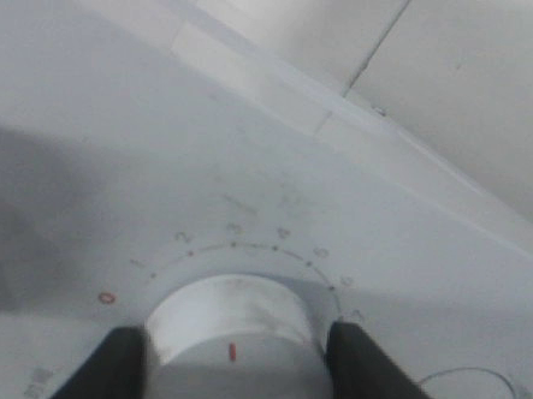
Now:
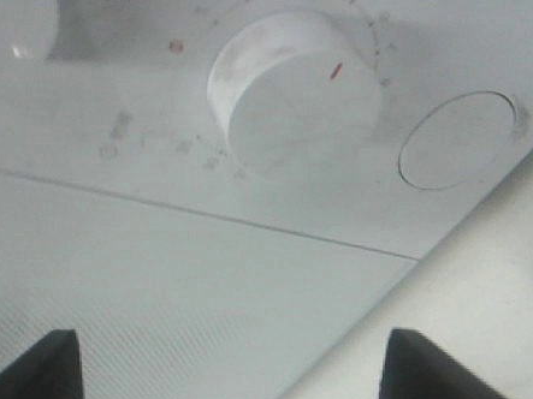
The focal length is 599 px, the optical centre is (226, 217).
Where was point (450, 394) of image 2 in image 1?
on the gripper
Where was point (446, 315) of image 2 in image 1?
out of view
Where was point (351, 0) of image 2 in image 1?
[308, 263]
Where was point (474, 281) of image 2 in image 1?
out of view
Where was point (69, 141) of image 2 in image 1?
out of view
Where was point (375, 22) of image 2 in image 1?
[338, 286]
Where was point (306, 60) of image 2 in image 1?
[247, 329]
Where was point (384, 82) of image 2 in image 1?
hidden
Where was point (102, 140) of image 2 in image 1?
[14, 398]
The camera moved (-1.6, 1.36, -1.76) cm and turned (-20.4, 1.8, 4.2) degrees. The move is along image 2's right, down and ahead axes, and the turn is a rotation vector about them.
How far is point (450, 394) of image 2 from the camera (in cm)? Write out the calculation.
Match in image 1: it moves with the camera, so can't triangulate
Estimated depth ≈ 9.3 cm
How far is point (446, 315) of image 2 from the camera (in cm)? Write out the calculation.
Match in image 1: out of view, so can't triangulate
Estimated depth ≈ 22.1 cm
